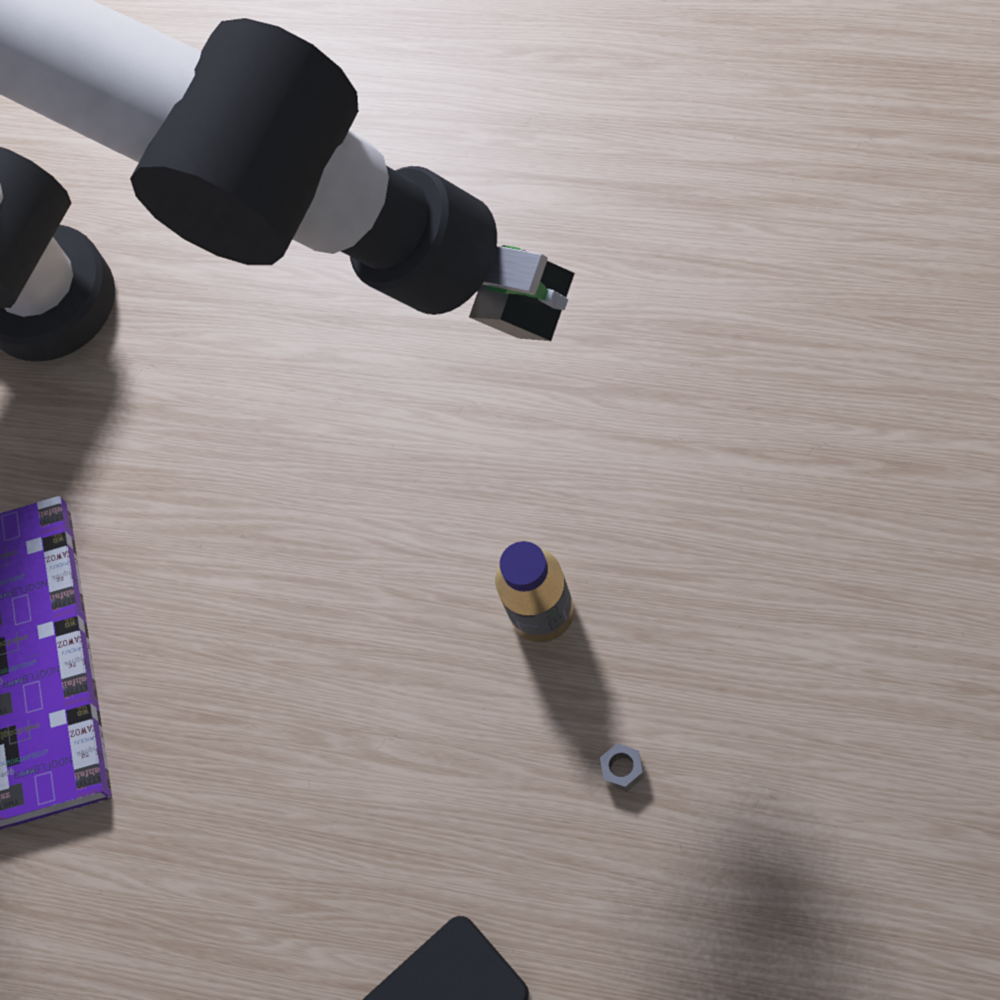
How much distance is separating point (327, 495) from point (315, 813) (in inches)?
9.17

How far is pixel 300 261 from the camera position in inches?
54.71

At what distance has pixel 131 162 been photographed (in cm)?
145.4

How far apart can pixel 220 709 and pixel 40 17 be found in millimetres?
530

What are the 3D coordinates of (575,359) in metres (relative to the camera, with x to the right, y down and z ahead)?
(0.055, -0.102, 1.317)

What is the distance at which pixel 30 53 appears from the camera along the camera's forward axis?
882 mm

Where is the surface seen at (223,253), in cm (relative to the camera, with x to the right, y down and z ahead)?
(-13.8, -12.3, 90.2)

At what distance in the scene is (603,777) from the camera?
1175 millimetres

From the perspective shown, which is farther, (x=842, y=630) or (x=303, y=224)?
(x=842, y=630)

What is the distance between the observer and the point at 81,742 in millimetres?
1237

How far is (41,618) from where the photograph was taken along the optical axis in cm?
128.0

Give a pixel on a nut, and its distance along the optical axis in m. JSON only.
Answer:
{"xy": [616, 755], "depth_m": 1.183}

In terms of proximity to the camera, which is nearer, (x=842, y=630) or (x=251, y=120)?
(x=251, y=120)

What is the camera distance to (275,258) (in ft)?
2.892

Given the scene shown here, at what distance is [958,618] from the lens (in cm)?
119.3

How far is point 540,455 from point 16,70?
514mm

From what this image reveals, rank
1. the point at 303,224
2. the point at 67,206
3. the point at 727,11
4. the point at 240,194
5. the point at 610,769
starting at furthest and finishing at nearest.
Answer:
the point at 727,11, the point at 67,206, the point at 610,769, the point at 303,224, the point at 240,194

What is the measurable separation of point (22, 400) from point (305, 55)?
1.976 feet
